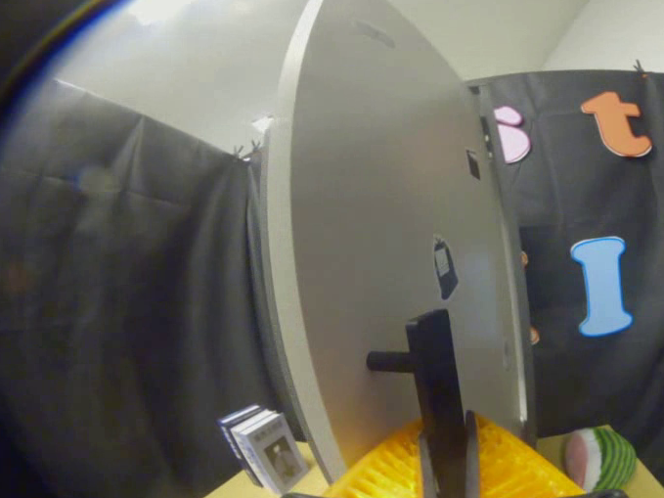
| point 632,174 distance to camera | 0.525 m |
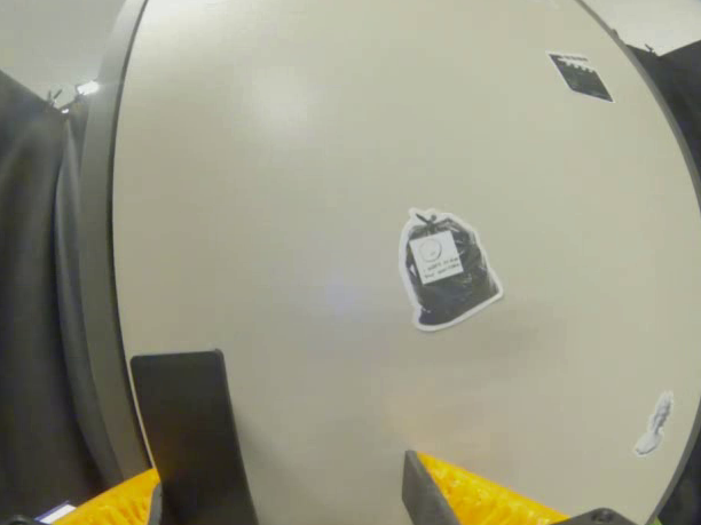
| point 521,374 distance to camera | 0.145 m |
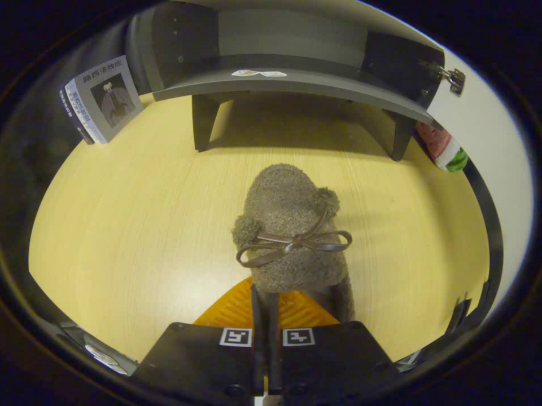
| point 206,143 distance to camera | 0.240 m |
